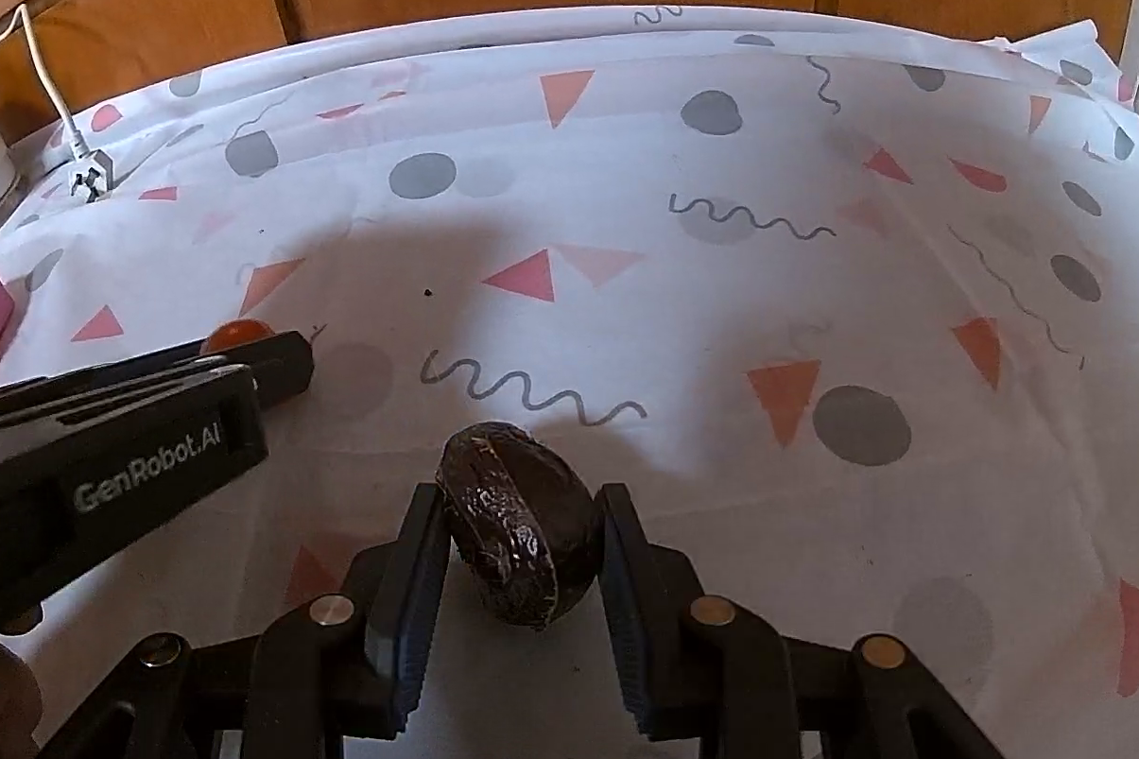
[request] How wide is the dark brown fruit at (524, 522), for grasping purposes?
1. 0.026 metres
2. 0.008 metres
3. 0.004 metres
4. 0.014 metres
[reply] 1
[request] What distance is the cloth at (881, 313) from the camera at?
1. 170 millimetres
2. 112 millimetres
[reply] 1
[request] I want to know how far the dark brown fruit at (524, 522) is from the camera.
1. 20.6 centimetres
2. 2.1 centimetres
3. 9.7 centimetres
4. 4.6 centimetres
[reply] 3
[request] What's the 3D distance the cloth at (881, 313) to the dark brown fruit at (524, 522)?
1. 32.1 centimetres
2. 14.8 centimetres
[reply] 2
